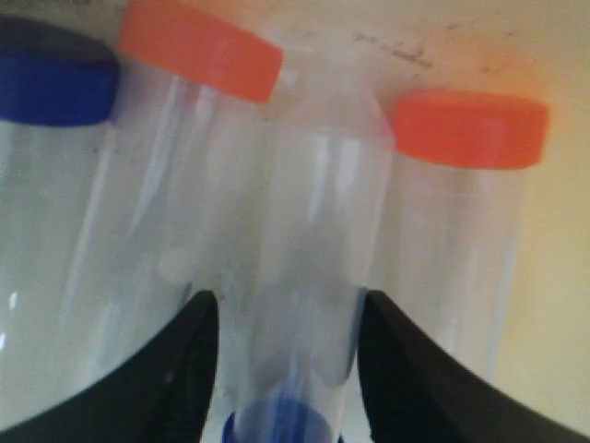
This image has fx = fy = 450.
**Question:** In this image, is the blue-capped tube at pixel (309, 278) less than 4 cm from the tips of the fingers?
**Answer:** yes

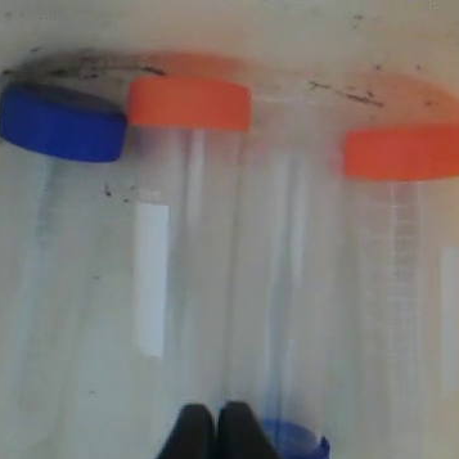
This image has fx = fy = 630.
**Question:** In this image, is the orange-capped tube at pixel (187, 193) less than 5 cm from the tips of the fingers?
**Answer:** no

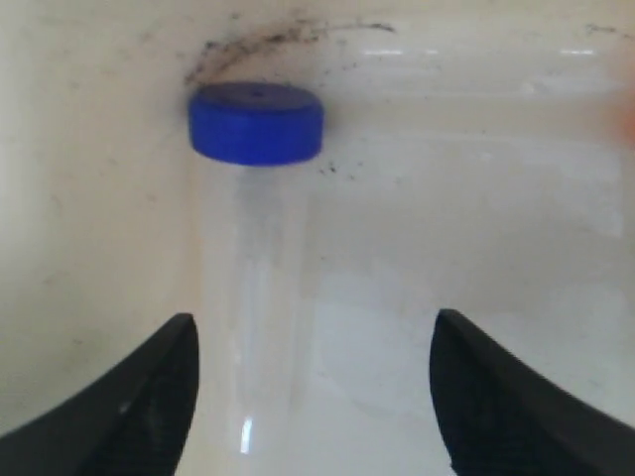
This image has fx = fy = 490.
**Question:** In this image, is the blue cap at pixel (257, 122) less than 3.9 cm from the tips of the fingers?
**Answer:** no

